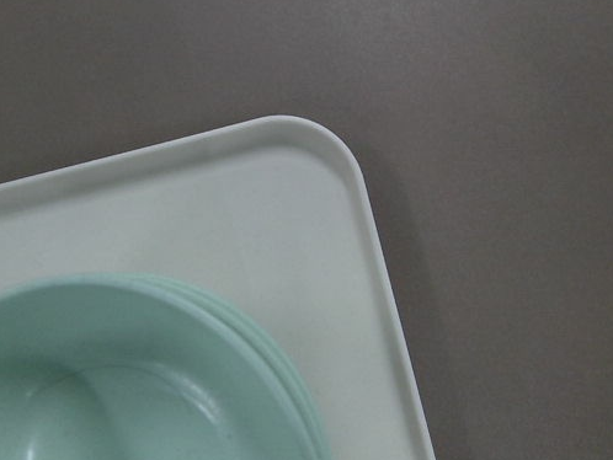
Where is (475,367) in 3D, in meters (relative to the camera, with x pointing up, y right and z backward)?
(-0.055, 0.068, -0.235)

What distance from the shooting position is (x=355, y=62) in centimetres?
24.5

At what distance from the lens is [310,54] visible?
246 millimetres

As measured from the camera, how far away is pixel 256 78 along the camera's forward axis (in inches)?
9.70

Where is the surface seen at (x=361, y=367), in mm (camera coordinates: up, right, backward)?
(-55, 22, -233)

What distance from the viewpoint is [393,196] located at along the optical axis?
0.240m

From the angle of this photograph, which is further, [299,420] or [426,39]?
[426,39]

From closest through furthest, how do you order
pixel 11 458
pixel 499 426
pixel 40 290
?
pixel 40 290 < pixel 11 458 < pixel 499 426

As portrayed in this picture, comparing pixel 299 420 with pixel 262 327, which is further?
pixel 262 327

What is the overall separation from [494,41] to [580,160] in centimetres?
6.1

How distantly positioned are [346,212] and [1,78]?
0.552ft

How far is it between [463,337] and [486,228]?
46mm

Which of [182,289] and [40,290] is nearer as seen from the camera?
[40,290]

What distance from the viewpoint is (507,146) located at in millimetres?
240

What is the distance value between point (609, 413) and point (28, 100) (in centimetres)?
27.7

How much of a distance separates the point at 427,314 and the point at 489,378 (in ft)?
0.112

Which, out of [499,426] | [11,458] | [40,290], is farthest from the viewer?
[499,426]

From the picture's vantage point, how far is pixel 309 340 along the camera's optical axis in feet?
0.768

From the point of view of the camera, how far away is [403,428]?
230 millimetres

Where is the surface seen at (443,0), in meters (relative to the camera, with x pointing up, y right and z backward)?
(0.099, 0.059, -0.246)

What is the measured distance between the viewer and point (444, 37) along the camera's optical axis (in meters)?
0.245

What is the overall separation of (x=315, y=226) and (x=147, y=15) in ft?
0.403

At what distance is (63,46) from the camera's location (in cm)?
25.1
